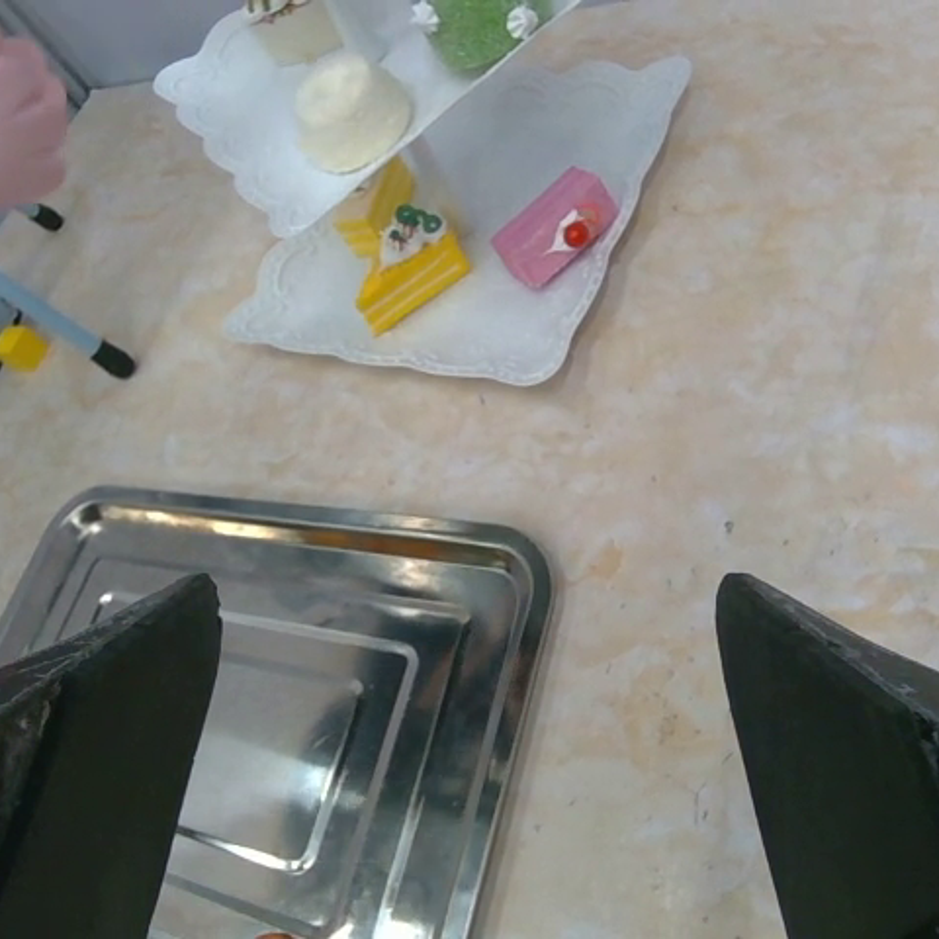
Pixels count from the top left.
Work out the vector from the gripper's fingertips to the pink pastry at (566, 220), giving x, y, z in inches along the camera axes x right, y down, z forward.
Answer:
1.8, -6.3, 12.3
